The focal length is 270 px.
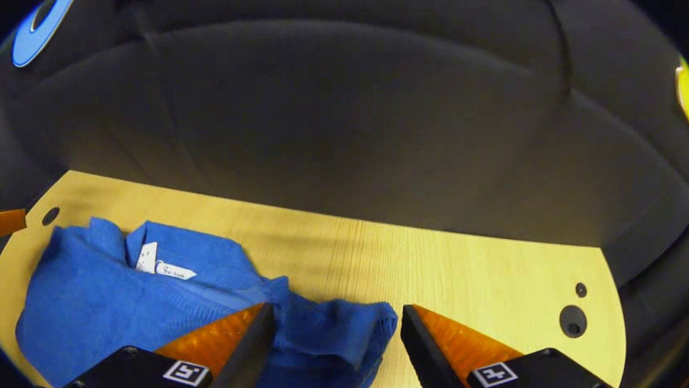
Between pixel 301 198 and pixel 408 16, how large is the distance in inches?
9.45

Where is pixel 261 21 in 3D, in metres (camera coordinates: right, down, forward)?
(-0.058, -0.144, 0.144)

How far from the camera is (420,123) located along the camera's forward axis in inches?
7.99

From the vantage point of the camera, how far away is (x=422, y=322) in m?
0.12

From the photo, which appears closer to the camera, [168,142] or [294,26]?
[294,26]

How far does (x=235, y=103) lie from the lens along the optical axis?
0.21 metres

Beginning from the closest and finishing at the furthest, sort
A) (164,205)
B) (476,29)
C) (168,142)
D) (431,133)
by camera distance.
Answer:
(476,29), (431,133), (168,142), (164,205)

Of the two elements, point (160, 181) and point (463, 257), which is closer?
point (463, 257)

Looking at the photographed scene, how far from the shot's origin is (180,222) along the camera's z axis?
299mm

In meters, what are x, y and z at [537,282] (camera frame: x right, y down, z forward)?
(0.240, 0.118, 0.241)

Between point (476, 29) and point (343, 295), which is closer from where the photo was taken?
point (476, 29)

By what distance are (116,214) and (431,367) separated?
46.0cm

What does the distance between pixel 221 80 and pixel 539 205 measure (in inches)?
14.39

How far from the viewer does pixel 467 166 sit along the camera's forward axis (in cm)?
22.9

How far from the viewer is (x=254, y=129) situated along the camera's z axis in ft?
0.76

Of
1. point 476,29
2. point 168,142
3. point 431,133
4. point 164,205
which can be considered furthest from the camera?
point 164,205

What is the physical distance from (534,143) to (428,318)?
19.5 centimetres

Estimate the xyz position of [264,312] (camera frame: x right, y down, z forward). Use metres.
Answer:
(-0.044, 0.074, 0.127)

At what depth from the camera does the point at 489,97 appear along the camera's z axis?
16.9 cm

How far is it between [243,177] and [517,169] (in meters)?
0.30

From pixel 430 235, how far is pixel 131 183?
19.40 inches

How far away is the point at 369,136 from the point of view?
0.22 m

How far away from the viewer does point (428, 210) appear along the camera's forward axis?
0.29 m
